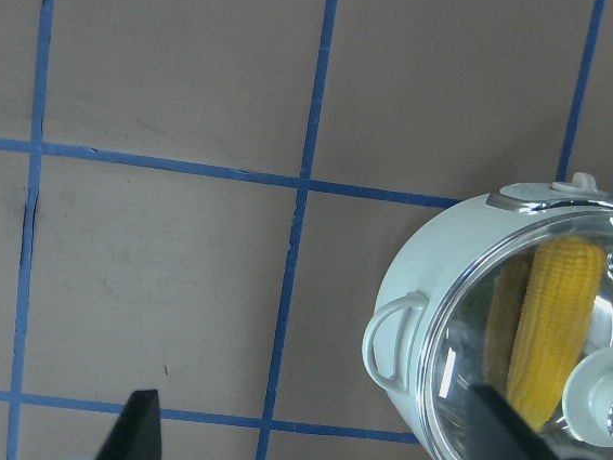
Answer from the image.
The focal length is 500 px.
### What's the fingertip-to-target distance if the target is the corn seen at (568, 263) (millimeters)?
316

